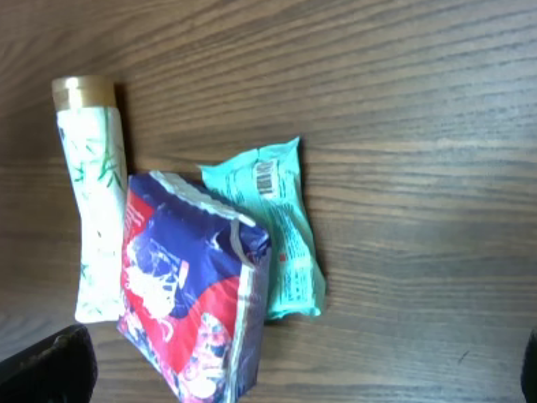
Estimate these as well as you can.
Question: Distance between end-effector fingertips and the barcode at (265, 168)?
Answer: 22.0 cm.

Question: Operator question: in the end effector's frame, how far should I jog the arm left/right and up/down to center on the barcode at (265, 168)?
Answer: 2.9 cm left and 4.5 cm down.

